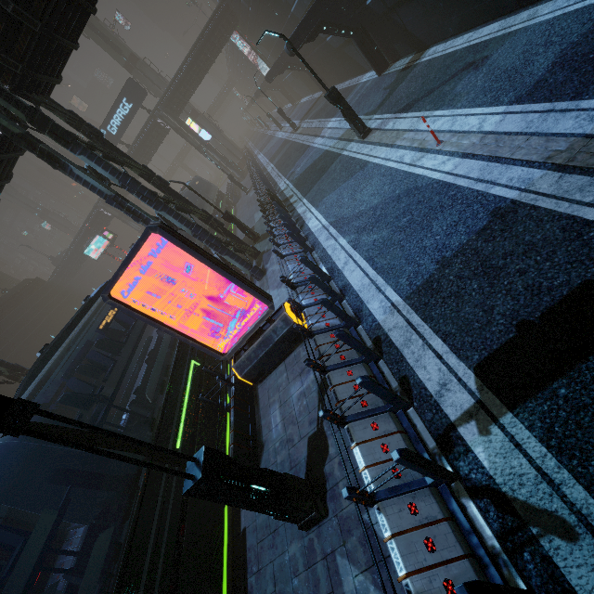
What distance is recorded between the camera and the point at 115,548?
563cm

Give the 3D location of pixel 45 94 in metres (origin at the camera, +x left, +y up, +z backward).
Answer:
(8.97, 7.22, -10.57)

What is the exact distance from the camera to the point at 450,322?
533 cm

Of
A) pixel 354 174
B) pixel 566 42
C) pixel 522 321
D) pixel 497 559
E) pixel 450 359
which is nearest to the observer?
pixel 497 559

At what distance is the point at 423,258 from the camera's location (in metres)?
6.69

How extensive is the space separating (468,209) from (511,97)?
139 inches

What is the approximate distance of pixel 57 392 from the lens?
1739cm

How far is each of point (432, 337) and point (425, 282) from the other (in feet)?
4.43

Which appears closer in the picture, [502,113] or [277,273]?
[502,113]

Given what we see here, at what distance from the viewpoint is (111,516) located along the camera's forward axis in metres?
7.46

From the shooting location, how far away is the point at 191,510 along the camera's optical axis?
256 inches

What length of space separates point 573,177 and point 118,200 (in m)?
13.1

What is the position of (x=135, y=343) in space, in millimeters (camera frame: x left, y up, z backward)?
(5240, -1525, -9664)

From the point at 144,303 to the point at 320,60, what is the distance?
25.0 m

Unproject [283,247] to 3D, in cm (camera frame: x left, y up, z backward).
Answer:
(54, 199, -1191)

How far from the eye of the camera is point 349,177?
492 inches

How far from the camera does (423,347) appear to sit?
5469 millimetres

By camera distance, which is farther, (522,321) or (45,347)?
(45,347)

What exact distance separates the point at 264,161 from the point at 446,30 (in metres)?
25.0

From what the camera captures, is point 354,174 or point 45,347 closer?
point 45,347

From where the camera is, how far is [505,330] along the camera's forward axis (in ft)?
14.9

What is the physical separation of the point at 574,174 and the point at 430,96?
25.6ft

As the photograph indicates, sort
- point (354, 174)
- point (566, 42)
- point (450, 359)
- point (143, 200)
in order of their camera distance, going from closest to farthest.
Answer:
point (450, 359) → point (566, 42) → point (143, 200) → point (354, 174)
